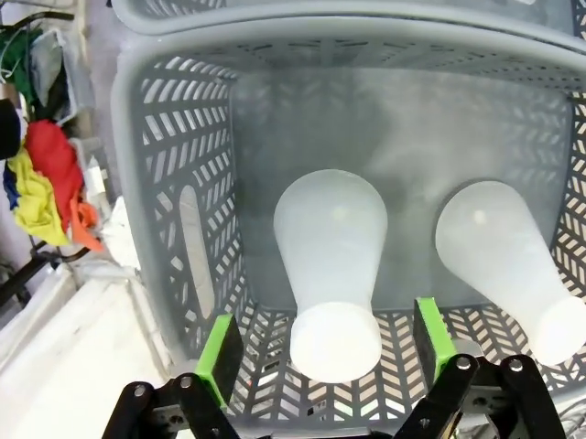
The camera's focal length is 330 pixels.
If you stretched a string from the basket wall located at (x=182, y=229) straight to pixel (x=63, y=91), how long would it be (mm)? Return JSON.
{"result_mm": 1250}
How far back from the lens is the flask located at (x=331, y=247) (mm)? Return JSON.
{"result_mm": 175}
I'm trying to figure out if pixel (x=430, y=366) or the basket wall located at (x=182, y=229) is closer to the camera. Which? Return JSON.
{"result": "pixel (x=430, y=366)"}
